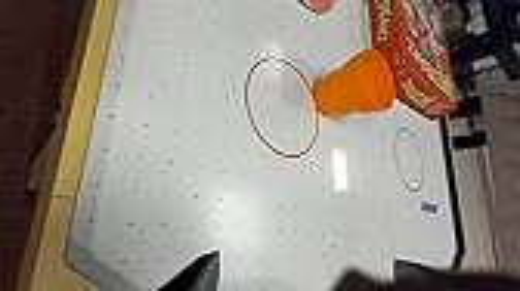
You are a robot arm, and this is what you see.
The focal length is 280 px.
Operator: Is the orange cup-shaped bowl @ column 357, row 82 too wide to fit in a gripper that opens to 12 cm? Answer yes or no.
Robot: no
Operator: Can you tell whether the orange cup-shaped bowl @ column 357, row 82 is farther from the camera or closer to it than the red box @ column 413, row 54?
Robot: closer
